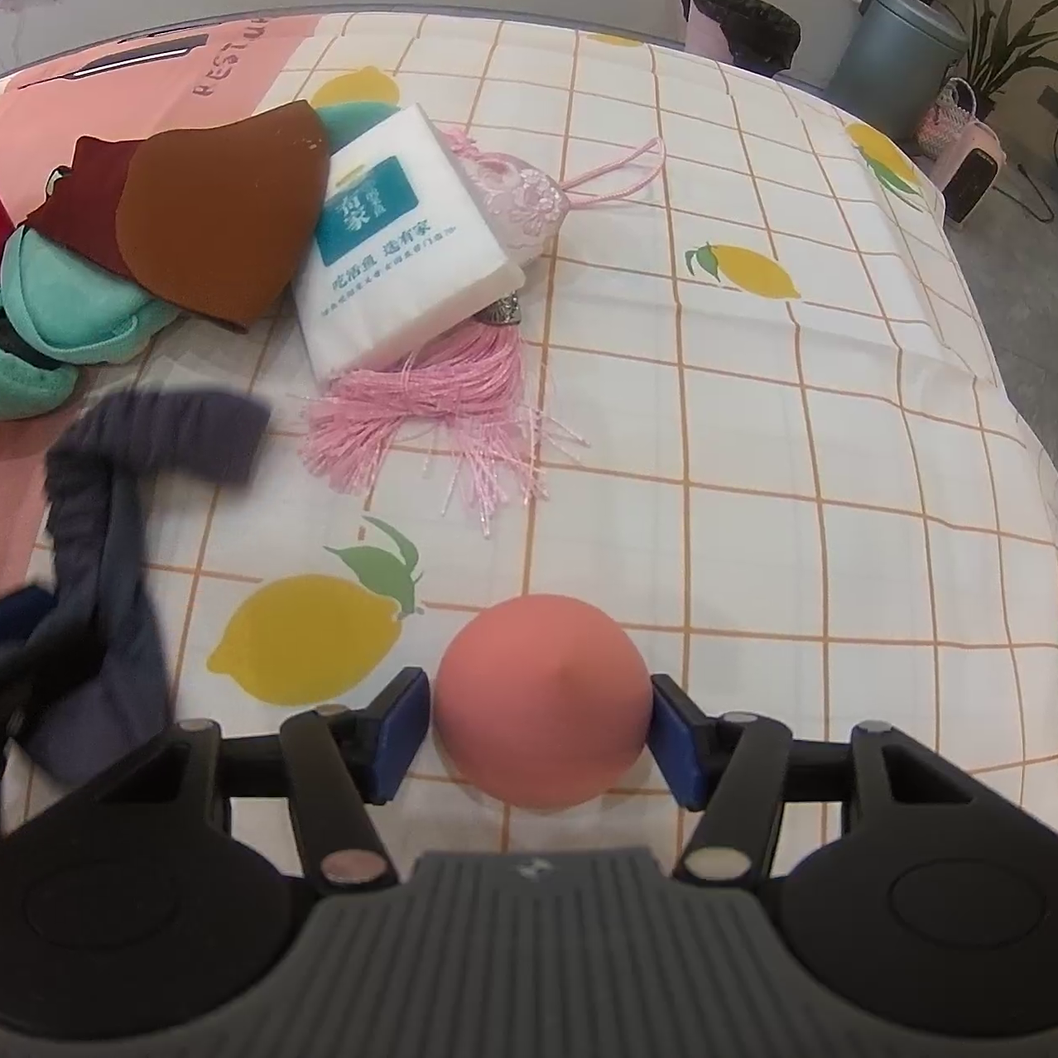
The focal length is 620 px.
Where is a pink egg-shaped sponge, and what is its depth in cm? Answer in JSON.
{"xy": [544, 711], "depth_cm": 12.1}
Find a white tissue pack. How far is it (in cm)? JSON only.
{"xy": [399, 247], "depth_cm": 17.5}
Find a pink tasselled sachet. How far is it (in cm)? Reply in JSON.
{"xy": [424, 413], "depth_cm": 19.0}
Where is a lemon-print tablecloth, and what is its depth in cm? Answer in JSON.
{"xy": [796, 479], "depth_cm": 20.0}
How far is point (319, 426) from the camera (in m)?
0.183
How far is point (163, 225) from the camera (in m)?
0.165
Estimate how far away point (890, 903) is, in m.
0.050
